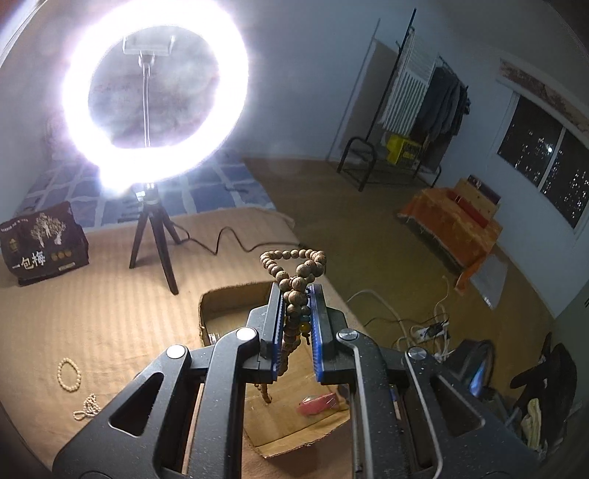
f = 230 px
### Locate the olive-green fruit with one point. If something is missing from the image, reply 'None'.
None

### At which pixel can you see an open cardboard box, and how far away, in inches? If something is missing from the image, reply 'None'.
(236, 295), 14.1 in

